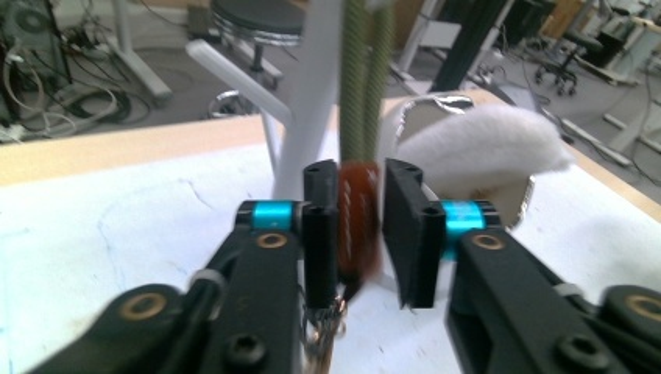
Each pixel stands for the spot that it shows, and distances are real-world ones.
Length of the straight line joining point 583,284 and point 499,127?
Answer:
About 244 millimeters.
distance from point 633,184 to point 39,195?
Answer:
About 2797 millimeters.
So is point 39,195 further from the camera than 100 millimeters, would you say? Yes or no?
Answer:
Yes.
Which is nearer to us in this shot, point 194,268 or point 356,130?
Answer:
Point 356,130.
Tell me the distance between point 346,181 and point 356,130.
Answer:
About 20 millimeters.
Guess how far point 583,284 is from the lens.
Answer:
About 333 millimeters.
